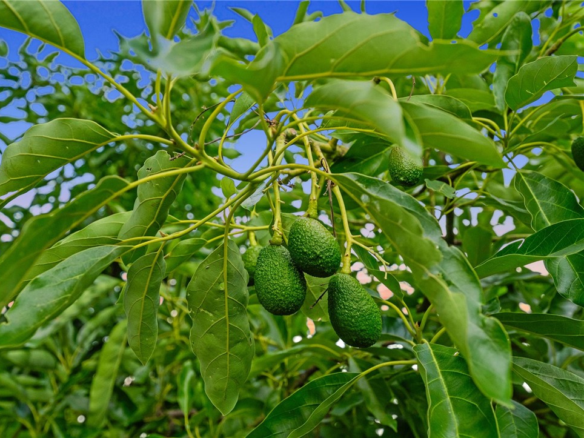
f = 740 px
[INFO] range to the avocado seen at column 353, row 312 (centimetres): 81.8
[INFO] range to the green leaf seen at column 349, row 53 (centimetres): 64.5
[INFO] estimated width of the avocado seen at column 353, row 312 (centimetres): 5.4
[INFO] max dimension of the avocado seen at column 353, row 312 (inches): 3.5
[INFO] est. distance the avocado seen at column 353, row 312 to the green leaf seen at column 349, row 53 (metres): 0.304
